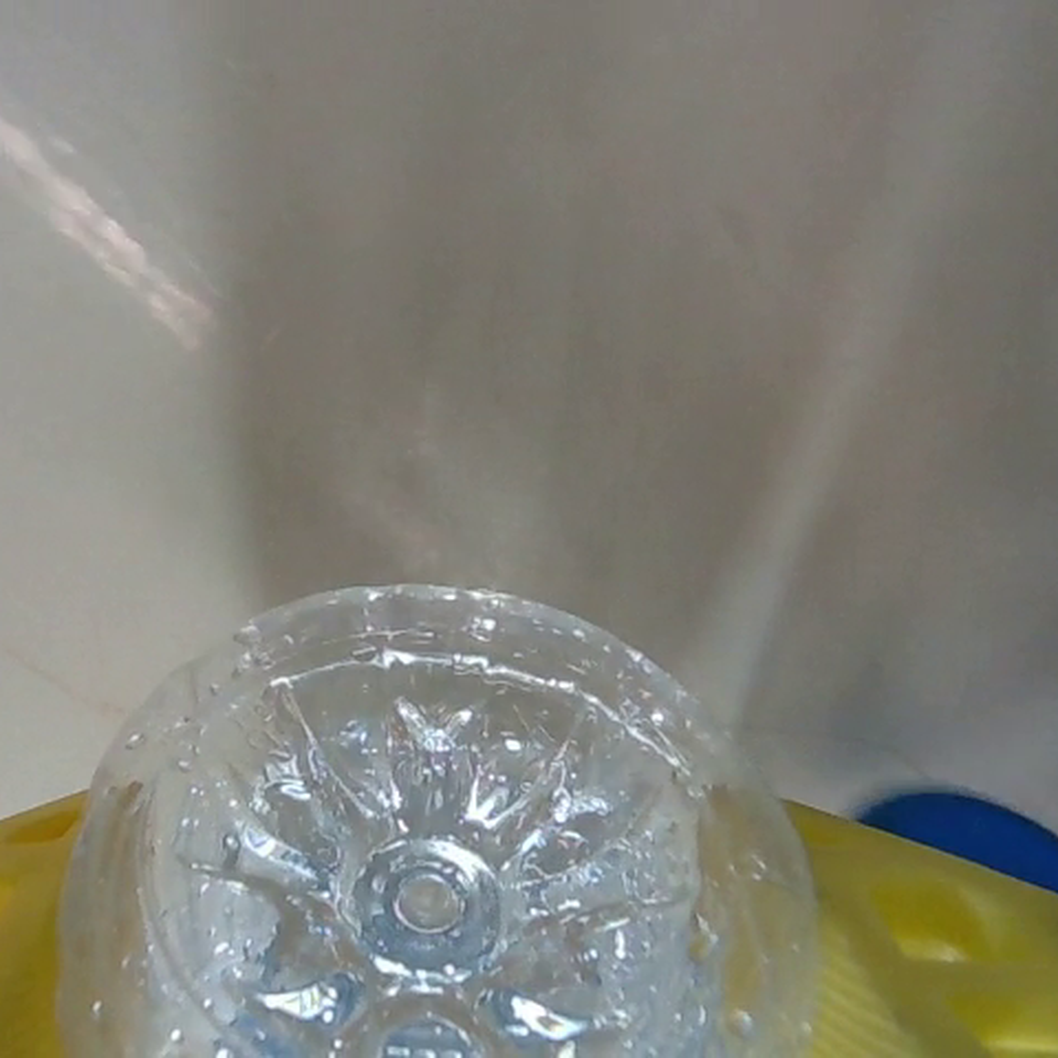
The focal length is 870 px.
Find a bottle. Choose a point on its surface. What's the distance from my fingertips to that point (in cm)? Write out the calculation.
Where the fingertips would meet: at (433, 838), depth ≈ 9.4 cm
Bottle: at (417, 821), depth ≈ 7.6 cm
Forward = object depth - fingertip depth = 7.6 - 9.4 = -1.8 cm
Right of the fingertips ≈ -0.2 cm
Down from the fingertips ≈ -0.8 cm
Straight-line distance = √(forward² + right² + down²) = √((-1.8)² + (-0.2)² + (-0.8)²) = 2.0 cm
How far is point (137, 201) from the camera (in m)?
0.094
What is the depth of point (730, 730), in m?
0.126
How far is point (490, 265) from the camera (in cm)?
9.6
